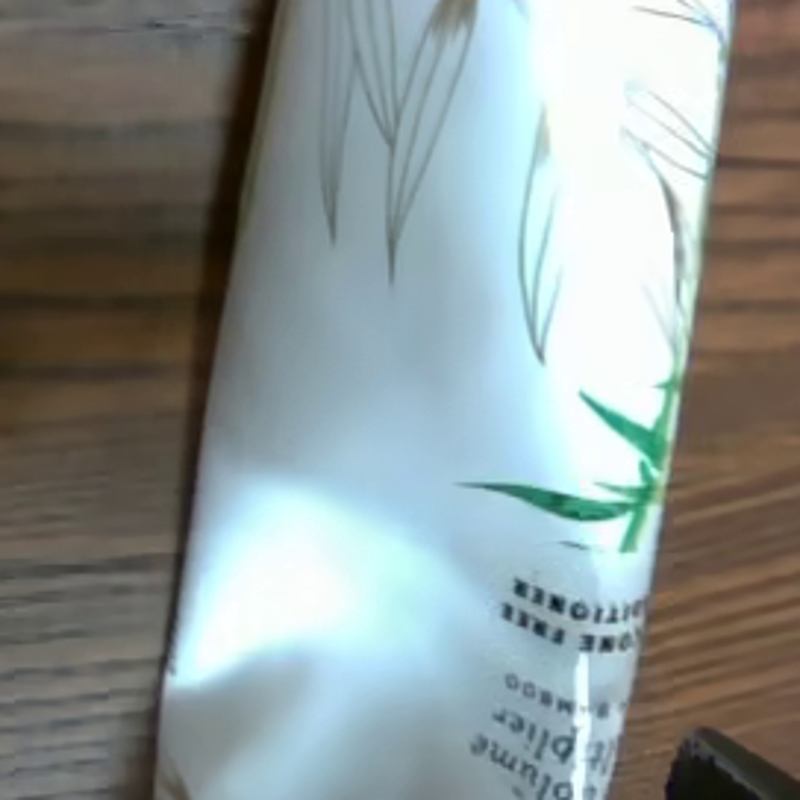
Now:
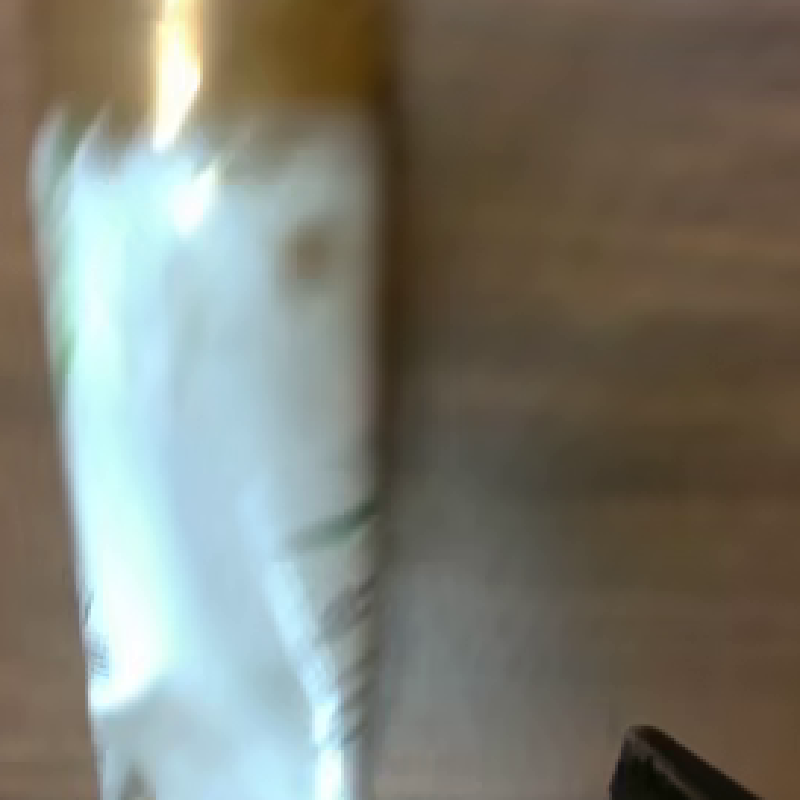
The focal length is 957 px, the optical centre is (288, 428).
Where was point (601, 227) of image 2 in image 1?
hidden
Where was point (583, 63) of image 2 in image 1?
hidden
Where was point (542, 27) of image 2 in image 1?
hidden
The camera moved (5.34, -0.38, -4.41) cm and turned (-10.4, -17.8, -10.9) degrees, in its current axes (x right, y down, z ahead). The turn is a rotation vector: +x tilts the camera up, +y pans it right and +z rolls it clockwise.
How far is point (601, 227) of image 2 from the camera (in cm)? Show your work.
Same point in image 1: hidden, so can't triangulate
Depth ≈ 16.2 cm
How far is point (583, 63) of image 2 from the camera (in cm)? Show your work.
Same point in image 1: hidden, so can't triangulate
Depth ≈ 15.2 cm
